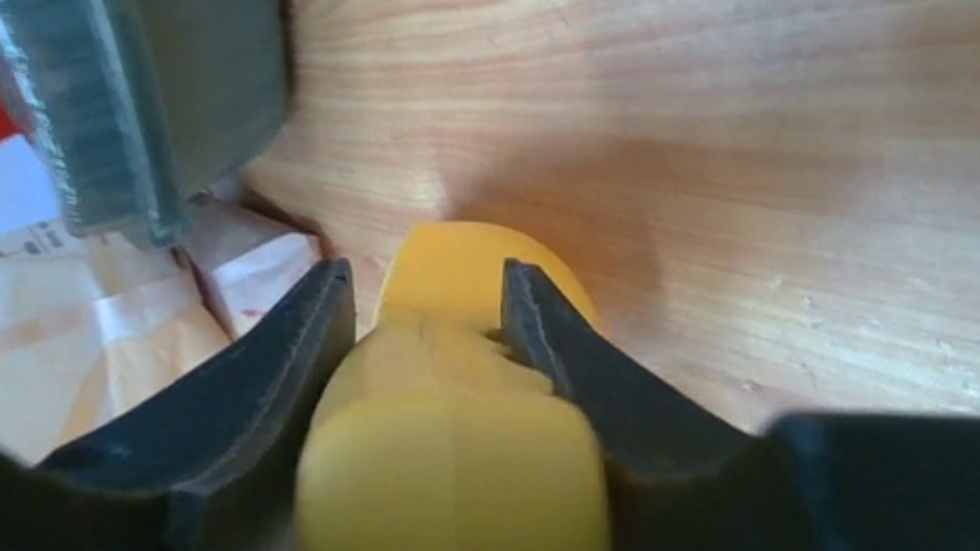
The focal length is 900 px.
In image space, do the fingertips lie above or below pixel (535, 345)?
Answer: above
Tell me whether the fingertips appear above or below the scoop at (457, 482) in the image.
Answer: above
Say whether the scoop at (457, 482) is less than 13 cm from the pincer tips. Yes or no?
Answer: yes
